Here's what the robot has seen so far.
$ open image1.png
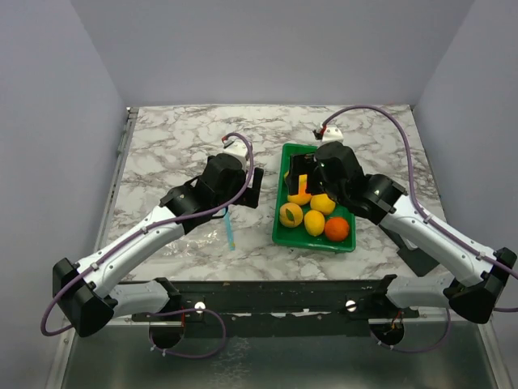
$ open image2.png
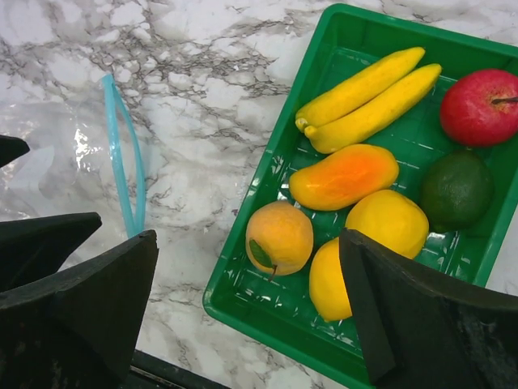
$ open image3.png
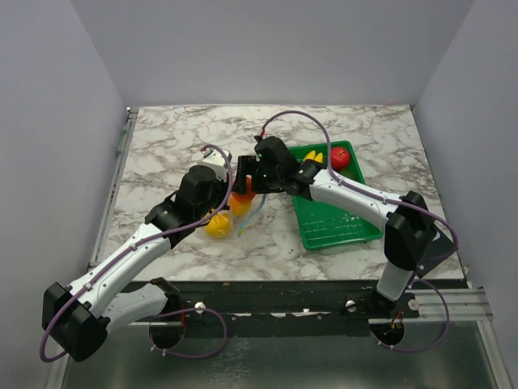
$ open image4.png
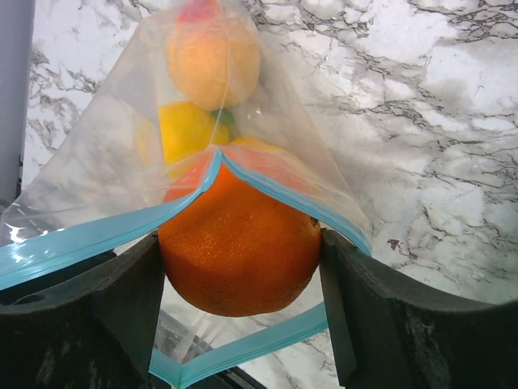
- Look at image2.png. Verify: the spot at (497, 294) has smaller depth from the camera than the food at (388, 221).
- Yes.
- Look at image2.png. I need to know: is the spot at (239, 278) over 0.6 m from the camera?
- No.
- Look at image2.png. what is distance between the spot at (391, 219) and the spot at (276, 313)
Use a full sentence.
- The spot at (391, 219) and the spot at (276, 313) sit about 0.177 m from each other.
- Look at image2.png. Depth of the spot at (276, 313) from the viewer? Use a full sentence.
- The camera is separated from the spot at (276, 313) by 0.380 m.
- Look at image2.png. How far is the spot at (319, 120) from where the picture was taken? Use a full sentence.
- The spot at (319, 120) has a depth from the camera of 0.352 m.
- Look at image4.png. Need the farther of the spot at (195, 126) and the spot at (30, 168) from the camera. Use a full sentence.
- Between the spot at (195, 126) and the spot at (30, 168), the greater distance from the camera belongs to the spot at (30, 168).
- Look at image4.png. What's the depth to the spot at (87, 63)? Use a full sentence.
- The spot at (87, 63) lies at roughly 0.383 m from the camera.
